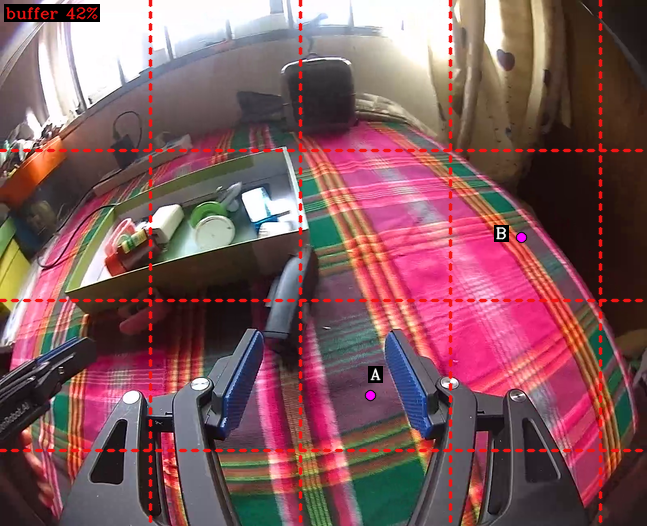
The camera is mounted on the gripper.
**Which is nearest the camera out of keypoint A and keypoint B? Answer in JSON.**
{"answer": "keypoint A"}

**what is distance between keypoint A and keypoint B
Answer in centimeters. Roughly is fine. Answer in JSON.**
{"answer_cm": 21}

